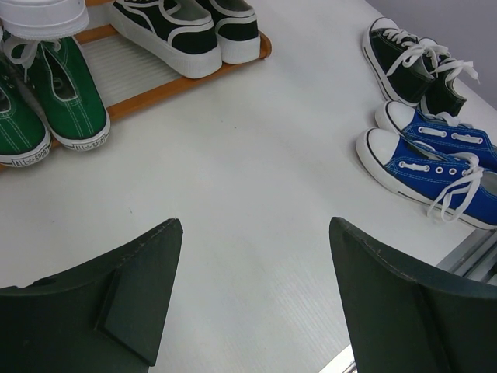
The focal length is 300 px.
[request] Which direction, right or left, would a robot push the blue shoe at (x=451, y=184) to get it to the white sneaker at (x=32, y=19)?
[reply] left
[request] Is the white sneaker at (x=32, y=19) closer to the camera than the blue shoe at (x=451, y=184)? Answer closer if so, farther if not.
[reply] closer
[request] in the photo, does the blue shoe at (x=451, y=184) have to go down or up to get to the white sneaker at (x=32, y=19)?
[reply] up
